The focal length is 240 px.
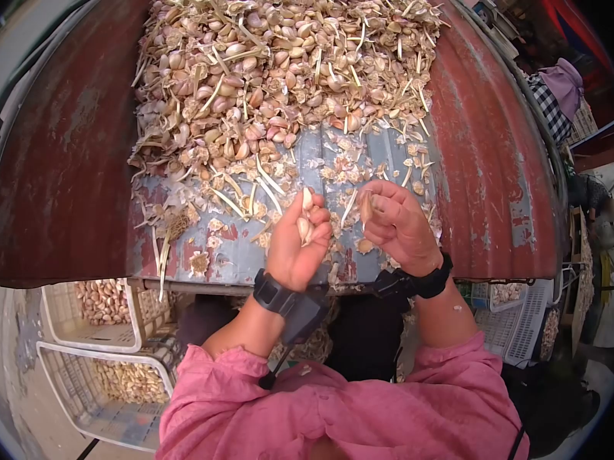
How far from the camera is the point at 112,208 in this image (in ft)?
0.87

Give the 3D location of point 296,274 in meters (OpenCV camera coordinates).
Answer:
(-0.013, 0.053, 0.277)

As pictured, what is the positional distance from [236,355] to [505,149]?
487 millimetres

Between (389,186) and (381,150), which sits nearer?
(389,186)

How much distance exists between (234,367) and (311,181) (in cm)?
30.6

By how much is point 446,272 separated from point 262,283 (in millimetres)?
230

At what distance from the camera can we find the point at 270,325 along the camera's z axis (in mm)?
270

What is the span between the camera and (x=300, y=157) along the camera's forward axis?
39.7 centimetres

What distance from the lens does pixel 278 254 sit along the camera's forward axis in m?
0.28

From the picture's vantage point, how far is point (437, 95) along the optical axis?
0.41 meters

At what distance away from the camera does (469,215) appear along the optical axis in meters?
0.35

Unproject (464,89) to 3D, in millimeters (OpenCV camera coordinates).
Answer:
(315, -275, 325)

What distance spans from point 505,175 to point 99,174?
59.7 centimetres

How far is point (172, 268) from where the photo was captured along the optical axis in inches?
12.62

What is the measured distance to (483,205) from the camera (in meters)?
0.32

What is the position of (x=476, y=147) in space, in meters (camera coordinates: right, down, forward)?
(0.308, -0.147, 0.327)

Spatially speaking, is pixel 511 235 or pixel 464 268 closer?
pixel 511 235

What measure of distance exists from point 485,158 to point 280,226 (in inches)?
14.31

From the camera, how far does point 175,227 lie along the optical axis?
0.32 meters

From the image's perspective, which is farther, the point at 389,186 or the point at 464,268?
the point at 464,268

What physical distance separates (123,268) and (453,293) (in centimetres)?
48.4
